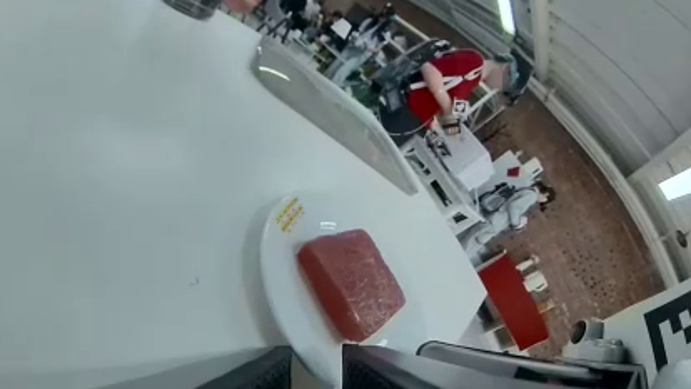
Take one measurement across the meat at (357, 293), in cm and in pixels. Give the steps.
True size ≈ 6.3 cm
Edges: (323, 236), (379, 329)
Size in pixels = √((379 - 323)² + (329 - 236)²) = 109 px
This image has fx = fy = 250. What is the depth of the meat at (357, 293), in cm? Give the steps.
Distance from the camera = focal length × true size / size in pixels = 250 × 6.3 / 109 = 14.4 cm
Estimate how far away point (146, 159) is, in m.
0.120
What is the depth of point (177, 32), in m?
0.218
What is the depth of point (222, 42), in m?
0.280
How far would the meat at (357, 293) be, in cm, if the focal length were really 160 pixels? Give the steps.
Distance from the camera = focal length × true size / size in pixels = 160 × 6.3 / 109 = 9.2 cm
